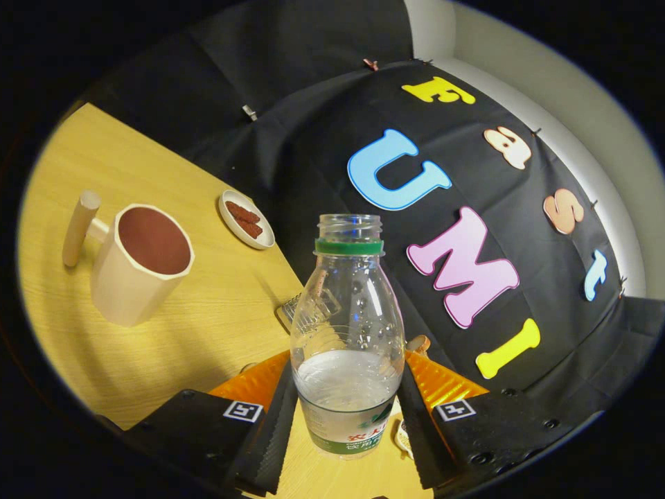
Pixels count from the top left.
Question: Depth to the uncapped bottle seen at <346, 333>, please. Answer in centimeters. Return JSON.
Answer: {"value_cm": 9.3}

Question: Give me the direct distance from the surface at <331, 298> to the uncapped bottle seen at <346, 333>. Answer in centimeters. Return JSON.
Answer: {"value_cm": 1.9}

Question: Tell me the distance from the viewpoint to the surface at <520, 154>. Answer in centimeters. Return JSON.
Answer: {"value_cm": 62.8}

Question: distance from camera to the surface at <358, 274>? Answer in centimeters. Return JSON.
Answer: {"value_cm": 9.8}

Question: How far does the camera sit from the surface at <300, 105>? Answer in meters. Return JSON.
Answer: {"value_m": 0.848}

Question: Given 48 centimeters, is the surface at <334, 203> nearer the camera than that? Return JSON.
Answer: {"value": false}

